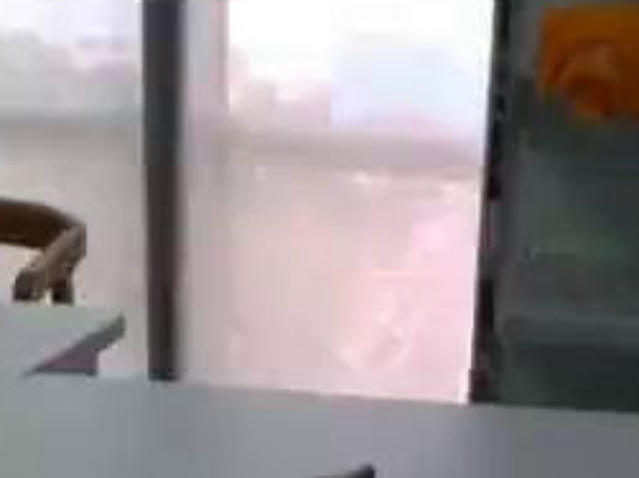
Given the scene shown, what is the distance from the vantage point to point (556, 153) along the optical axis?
1.46 m

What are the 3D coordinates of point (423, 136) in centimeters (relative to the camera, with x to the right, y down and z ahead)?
(21.8, -21.2, 172.8)

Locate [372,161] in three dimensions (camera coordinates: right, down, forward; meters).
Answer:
(0.117, -0.161, 1.767)

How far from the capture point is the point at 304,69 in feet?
5.83

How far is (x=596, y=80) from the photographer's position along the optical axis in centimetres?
105.4

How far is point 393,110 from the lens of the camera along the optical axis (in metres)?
1.74

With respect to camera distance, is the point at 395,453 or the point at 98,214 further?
the point at 98,214

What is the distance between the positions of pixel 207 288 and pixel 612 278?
36.32 inches

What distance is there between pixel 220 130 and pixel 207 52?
16.2 centimetres

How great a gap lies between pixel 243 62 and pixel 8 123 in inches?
20.85

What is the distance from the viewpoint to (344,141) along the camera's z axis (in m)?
1.78

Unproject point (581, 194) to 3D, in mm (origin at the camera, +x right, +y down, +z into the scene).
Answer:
(471, -82, 1460)

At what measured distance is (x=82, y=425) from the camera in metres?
0.61

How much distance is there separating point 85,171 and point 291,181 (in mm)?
450

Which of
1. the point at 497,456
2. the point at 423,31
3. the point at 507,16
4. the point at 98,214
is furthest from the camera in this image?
the point at 98,214

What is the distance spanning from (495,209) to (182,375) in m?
1.11

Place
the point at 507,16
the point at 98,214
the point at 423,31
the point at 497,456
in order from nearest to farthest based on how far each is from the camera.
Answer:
the point at 497,456
the point at 507,16
the point at 423,31
the point at 98,214

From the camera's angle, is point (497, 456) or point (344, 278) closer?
point (497, 456)

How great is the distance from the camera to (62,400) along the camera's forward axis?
65.8cm

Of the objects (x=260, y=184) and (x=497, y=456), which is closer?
(x=497, y=456)

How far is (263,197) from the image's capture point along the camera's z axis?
1.84 meters

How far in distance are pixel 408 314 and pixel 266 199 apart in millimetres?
388

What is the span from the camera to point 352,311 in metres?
1.83
